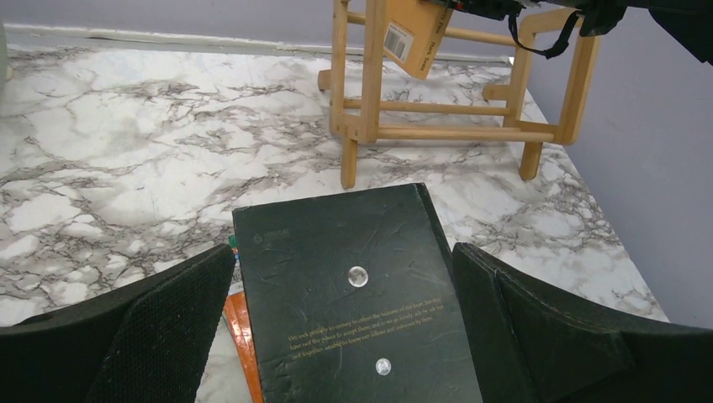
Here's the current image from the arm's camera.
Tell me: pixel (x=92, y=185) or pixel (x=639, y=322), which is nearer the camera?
pixel (x=639, y=322)

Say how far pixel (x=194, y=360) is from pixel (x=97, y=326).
4.8 cm

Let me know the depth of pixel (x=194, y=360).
11.1 cm

